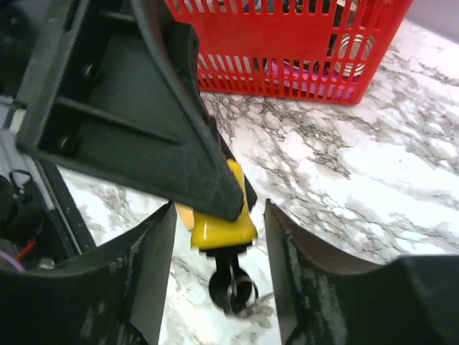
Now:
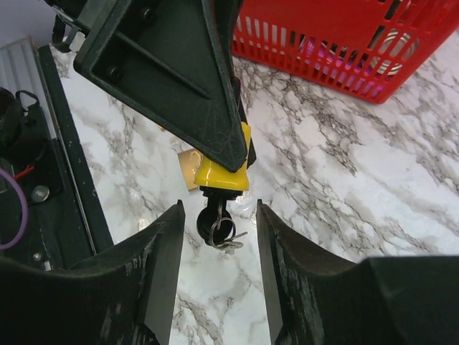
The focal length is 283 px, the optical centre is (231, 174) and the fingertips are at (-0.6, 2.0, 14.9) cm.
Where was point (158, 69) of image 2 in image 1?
[117, 126]
